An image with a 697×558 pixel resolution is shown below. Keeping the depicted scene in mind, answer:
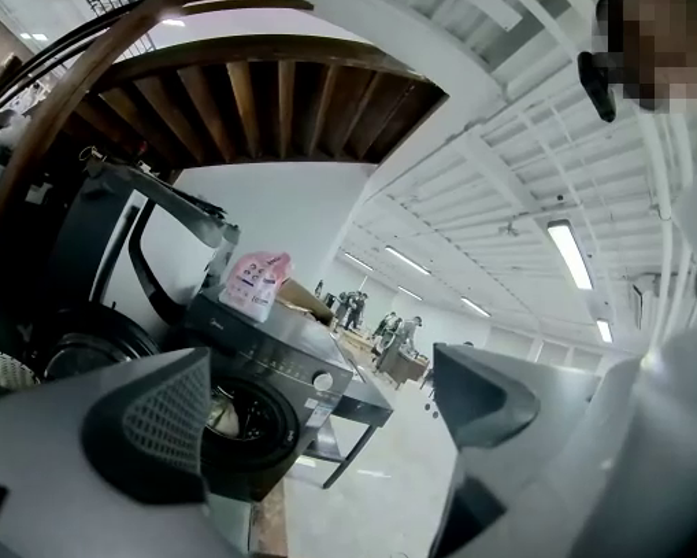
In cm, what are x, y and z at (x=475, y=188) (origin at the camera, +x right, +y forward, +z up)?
(136.2, 190.0, 90.2)

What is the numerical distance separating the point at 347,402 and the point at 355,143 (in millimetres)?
2176

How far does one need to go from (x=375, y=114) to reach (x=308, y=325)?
160.2 centimetres

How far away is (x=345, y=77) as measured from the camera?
942 mm

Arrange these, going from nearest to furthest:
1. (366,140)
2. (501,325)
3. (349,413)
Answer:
(349,413), (366,140), (501,325)

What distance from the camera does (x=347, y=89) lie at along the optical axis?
104.0 cm

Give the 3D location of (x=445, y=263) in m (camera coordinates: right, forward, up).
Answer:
(2.002, 4.125, 0.275)

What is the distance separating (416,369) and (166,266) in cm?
542.1

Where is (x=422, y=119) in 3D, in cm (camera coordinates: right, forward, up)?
(58.9, 125.4, 116.0)

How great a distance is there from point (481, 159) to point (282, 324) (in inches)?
69.53

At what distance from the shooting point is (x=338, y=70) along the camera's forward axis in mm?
898

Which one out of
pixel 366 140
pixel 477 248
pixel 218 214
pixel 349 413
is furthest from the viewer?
pixel 477 248

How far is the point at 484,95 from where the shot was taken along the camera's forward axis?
79.6 centimetres

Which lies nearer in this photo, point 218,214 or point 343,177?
point 218,214

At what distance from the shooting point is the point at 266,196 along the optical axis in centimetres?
186.0

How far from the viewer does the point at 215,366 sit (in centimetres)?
58.0

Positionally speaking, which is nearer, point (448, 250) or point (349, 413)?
point (349, 413)

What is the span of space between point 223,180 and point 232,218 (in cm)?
41.7

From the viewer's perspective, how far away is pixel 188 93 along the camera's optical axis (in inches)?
27.64

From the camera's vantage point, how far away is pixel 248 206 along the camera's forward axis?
5.988 ft

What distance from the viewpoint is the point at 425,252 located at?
4146mm

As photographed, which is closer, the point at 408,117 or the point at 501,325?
the point at 408,117

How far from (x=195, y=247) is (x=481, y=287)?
197.69 inches
